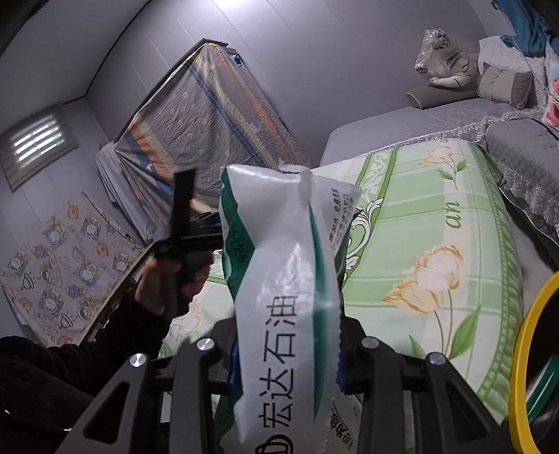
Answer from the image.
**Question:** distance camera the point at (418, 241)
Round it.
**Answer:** 28 centimetres.

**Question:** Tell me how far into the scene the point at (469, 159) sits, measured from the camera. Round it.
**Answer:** The camera is 35 centimetres from the point at (469, 159).

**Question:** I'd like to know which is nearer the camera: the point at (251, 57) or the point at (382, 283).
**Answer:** The point at (382, 283) is closer.

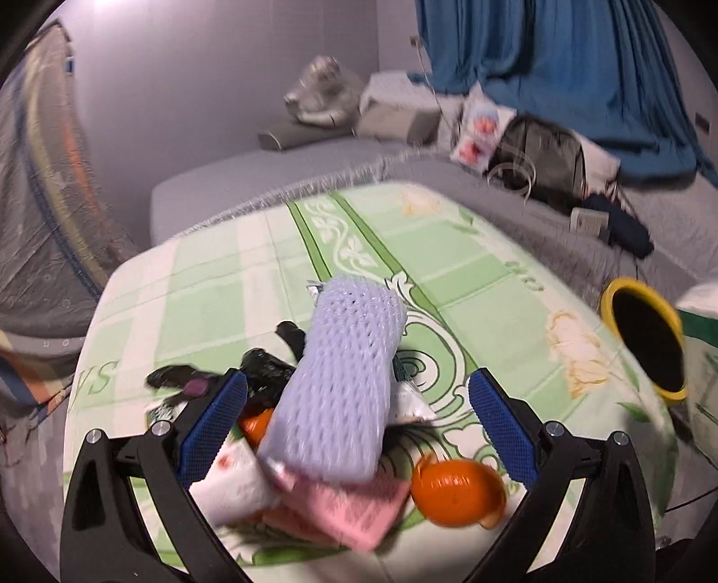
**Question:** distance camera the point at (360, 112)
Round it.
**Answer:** 164 centimetres.

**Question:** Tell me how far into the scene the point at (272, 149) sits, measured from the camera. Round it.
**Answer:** The camera is 147 centimetres from the point at (272, 149).

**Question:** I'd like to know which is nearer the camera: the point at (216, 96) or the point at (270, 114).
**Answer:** The point at (216, 96) is closer.

